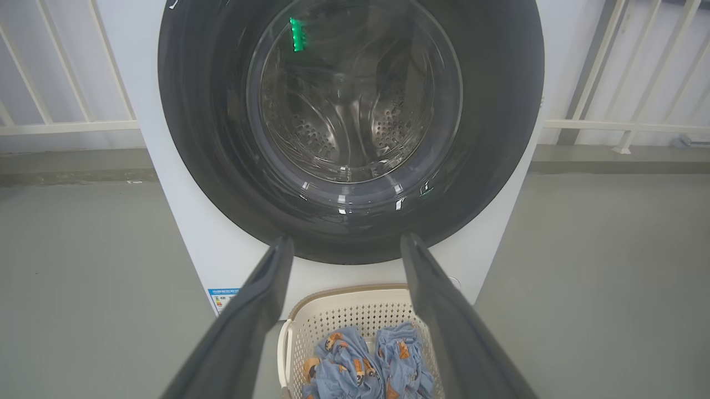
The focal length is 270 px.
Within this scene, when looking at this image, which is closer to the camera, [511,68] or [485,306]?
[511,68]

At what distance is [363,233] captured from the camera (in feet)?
1.48

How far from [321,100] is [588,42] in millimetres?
1333

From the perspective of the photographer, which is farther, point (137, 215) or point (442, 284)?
point (137, 215)

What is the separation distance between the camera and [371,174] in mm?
475

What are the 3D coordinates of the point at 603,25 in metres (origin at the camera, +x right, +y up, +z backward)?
(1.000, 0.680, -1.049)

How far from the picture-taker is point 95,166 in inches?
43.79

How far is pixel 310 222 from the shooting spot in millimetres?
436

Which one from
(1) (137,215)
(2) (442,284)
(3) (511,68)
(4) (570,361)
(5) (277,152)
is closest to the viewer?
(2) (442,284)

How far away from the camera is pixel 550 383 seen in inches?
19.69

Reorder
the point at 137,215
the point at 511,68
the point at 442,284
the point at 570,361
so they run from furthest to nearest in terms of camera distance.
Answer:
the point at 137,215 → the point at 570,361 → the point at 511,68 → the point at 442,284

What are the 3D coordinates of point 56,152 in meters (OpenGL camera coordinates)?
(-1.357, 0.194, -1.201)

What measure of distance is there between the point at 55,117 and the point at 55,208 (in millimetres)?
384

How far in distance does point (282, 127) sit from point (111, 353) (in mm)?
584

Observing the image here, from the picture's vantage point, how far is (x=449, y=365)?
0.222 feet

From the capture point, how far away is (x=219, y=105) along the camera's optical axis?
0.34 meters

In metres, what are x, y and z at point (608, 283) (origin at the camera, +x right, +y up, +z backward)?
(0.674, -0.236, -0.708)

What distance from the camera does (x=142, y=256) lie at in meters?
0.79

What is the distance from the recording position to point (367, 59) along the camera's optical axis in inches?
14.89

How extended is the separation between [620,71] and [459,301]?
64.04 inches

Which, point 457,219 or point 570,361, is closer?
point 457,219

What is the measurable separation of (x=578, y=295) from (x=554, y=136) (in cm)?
98.2

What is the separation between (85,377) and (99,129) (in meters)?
1.00
